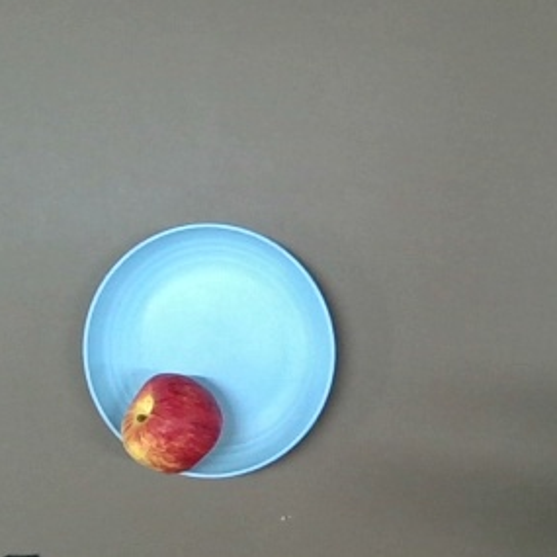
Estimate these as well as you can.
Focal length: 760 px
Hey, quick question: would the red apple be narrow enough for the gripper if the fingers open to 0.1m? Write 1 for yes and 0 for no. 1
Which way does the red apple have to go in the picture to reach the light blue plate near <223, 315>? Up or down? up
